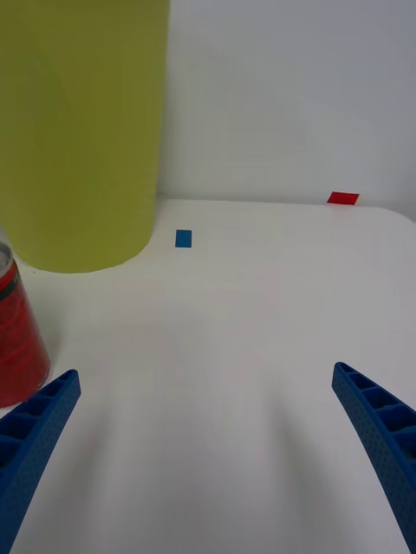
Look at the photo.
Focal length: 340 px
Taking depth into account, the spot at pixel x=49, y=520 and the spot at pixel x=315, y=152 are 47 cm apart.
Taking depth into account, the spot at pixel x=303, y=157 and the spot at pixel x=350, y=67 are 11 cm apart.
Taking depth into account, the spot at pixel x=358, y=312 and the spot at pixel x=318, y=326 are 5 cm apart.
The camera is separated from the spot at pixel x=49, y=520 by 18 cm.
